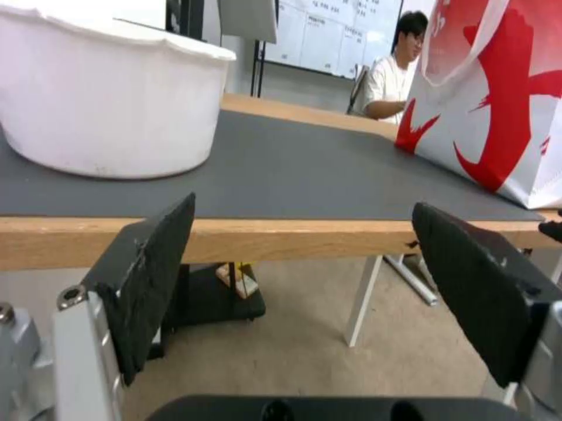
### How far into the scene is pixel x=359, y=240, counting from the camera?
Roughly 28 cm.

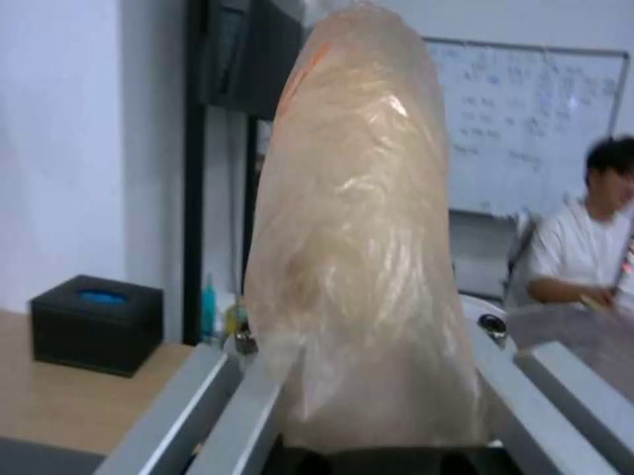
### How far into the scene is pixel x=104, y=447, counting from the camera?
Roughly 48 cm.

